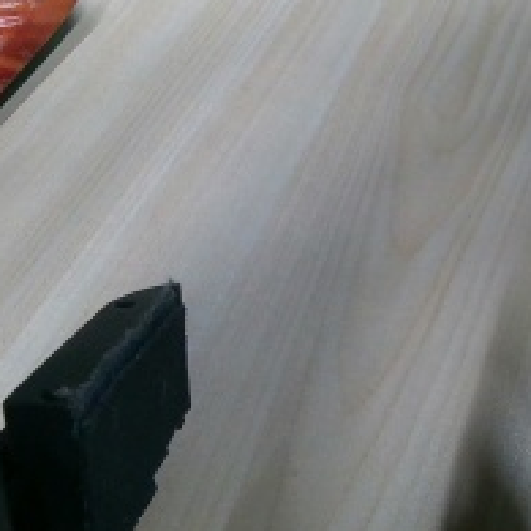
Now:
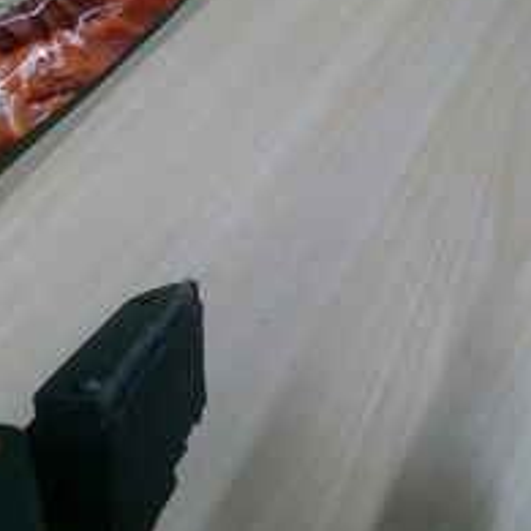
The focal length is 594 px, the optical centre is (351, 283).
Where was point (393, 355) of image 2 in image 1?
[283, 361]
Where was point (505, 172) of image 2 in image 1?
[397, 159]
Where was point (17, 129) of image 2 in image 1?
out of view
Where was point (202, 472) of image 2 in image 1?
hidden
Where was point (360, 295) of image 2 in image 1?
[249, 305]
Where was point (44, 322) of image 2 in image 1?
out of view
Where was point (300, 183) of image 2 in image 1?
[187, 199]
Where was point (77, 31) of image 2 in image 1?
out of view
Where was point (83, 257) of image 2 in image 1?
out of view
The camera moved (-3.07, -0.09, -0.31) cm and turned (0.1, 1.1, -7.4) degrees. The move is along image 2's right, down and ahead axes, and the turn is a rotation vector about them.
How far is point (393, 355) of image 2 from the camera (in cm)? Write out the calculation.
Match in image 1: (283, 361)
Lens distortion: small
Without the rotation = (283, 361) rotated by (-0.1, -1.1, 7.4) degrees = (262, 352)
Shift in x = 262 - 393 = -131 px
Pixels from centre = 262 - 351 = -89 px
Depth = (focal length × move right - pixels from centre × move ahead) / shift = (594 × (-3.07) - (-89) × (-0.31)) / (-131) = (-1823.58 - 27.59) / (-131) = -1851.17 / (-131) = 14.1 cm
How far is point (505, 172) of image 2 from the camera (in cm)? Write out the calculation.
Match in image 1: (397, 159)
Lens distortion: small
Without the rotation = (397, 159) rotated by (-0.1, -1.1, 7.4) degrees = (401, 166)
Shift in x = 401 - 505 = -104 px
Pixels from centre = 401 - 351 = 50 px
Depth = (focal length × move right - pixels from centre × move ahead) / shift = (594 × (-3.07) - 50 × (-0.31)) / (-104) = (-1823.58 - (-15.5)) / (-104) = -1808.08 / (-104) = 17.4 cm
